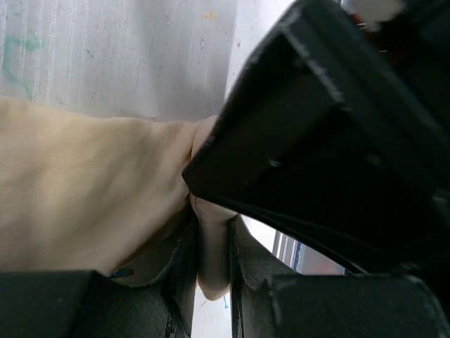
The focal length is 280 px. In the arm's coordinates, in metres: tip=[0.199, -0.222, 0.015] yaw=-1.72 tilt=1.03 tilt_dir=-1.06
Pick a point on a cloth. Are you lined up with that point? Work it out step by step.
Cloth: at (93, 188)
Going straight down, the gripper lands at: (194, 209)
Offset right in the picture: about -0.057 m
Offset up in the picture: about 0.030 m
Picture right, in the arm's axes = (cos(yaw), sin(yaw)) = (cos(-1.72), sin(-1.72)) = (-0.149, -0.989)
Picture up, in the arm's axes = (-sin(yaw), cos(yaw)) = (0.989, -0.149)
Move = offset right * picture right + offset up * picture up = -0.057 * (-0.149, -0.989) + 0.030 * (0.989, -0.149) = (0.038, 0.052) m
Target = tip + move = (0.199, -0.222) + (0.038, 0.052) = (0.237, -0.170) m
Length of the move = sqrt(0.038^2 + 0.052^2) = 0.064 m
Lined up (within 0.02 m)? 0.064 >= 0.02, so no
